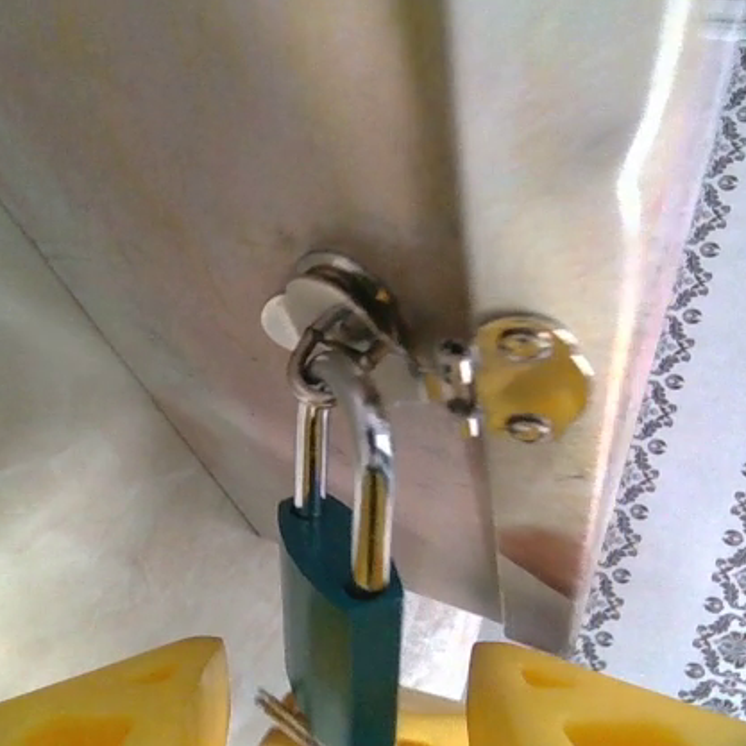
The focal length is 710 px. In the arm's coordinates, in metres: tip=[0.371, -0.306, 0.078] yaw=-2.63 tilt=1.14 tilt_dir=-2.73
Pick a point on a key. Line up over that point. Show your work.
Key: pixel (287, 721)
Where the gripper would land: (12, 544)
Error right in the image: about -0.004 m
Error up in the image: about -0.011 m
Image right, in the arm's axes = (cos(yaw), sin(yaw)) = (cos(-2.63), sin(-2.63)) = (-0.872, -0.490)
Image up, in the arm's axes = (-sin(yaw), cos(yaw)) = (0.490, -0.872)
Move = error right * image right + error up * image up = -0.004 * (-0.872, -0.490) + (-0.011) * (0.490, -0.872) = (-0.002, 0.012) m
Goal = tip + move = (0.371, -0.306) + (-0.002, 0.012) = (0.369, -0.294) m
Distance to move = sqrt((-0.002)^2 + 0.012^2) = 0.012 m
Lined up to begin with (within 0.02 m)? 0.012 < 0.02, so yes
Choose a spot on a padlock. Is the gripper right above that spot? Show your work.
Padlock: pixel (340, 634)
Where the gripper would land: (12, 544)
Error right in the image: about -0.006 m, ignoring height (the point only appears right of the landing spot because of the viewpoint)
Error up in the image: about 0.015 m, ignoring height (the point only appears below the landing spot because of the viewpoint)
Image right, in the arm's axes = (cos(yaw), sin(yaw)) = (cos(-2.63), sin(-2.63)) = (-0.872, -0.490)
Image up, in the arm's axes = (-sin(yaw), cos(yaw)) = (0.490, -0.872)
Move = error right * image right + error up * image up = -0.006 * (-0.872, -0.490) + 0.015 * (0.490, -0.872) = (0.013, -0.010) m
Goal = tip + move = (0.371, -0.306) + (0.013, -0.010) = (0.384, -0.316) m
Distance to move = sqrt(0.013^2 + (-0.010)^2) = 0.016 m
Lined up (within 0.02 m)? 0.016 < 0.02, so yes
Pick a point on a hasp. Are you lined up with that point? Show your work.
Hasp: pixel (351, 330)
Where the gripper would land: (12, 544)
Error right in the image: about 0.005 m
Error up in the image: about 0.048 m
Image right, in the arm's axes = (cos(yaw), sin(yaw)) = (cos(-2.63), sin(-2.63)) = (-0.872, -0.490)
Image up, in the arm's axes = (-sin(yaw), cos(yaw)) = (0.490, -0.872)
Move = error right * image right + error up * image up = 0.005 * (-0.872, -0.490) + 0.048 * (0.490, -0.872) = (0.019, -0.044) m
Goal = tip + move = (0.371, -0.306) + (0.019, -0.044) = (0.390, -0.350) m
Distance to move = sqrt(0.019^2 + (-0.044)^2) = 0.048 m
Lined up (within 0.02 m)? 0.048 >= 0.02, so no
